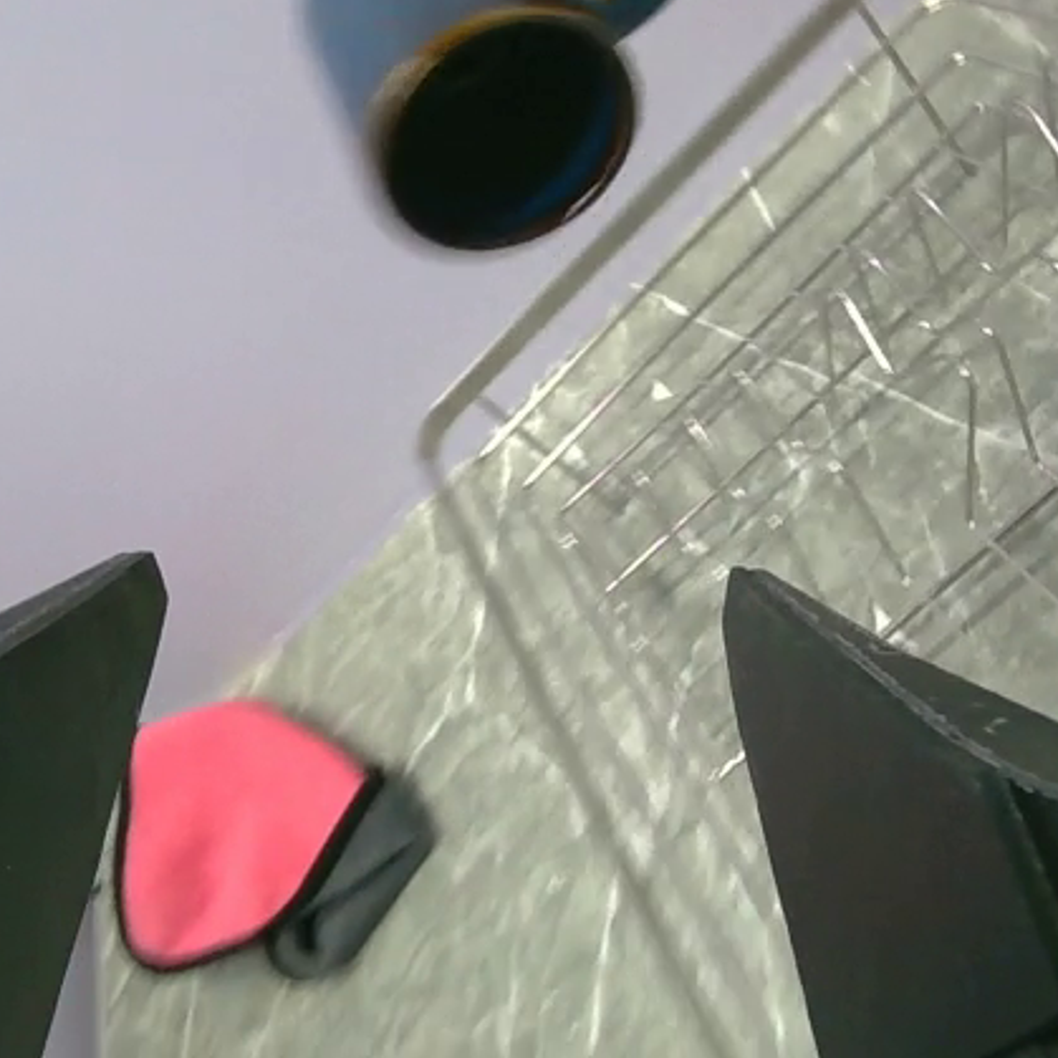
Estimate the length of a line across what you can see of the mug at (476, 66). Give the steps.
True size ~ 7.9 cm
Endpoints: (306, 26), (635, 105)
Size in pixels = sqrt((635 - 306)**2 + (105 - 26)**2) = 338 px
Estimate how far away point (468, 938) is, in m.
0.447
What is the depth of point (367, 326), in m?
0.572
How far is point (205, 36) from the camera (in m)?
0.463
